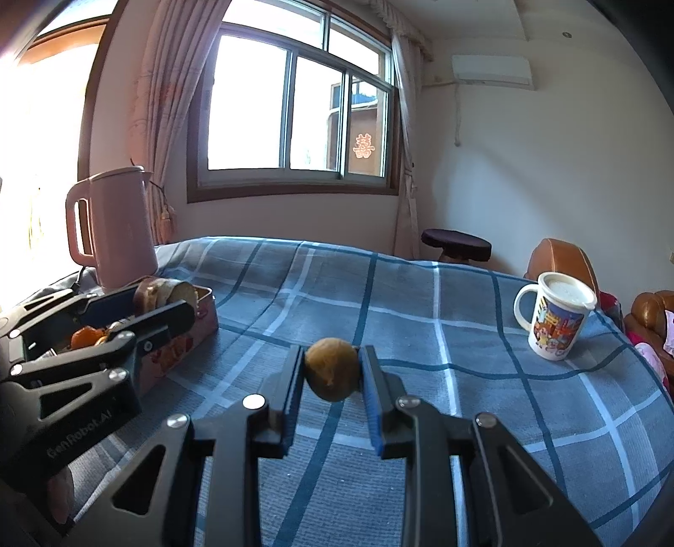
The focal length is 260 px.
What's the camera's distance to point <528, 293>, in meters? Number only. 0.308
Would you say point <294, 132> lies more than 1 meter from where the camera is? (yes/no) Yes.
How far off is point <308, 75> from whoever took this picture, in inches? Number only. 52.3
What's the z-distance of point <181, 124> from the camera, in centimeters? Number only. 80.5
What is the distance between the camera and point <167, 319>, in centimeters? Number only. 11.3
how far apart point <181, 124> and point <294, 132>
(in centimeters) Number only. 82.6
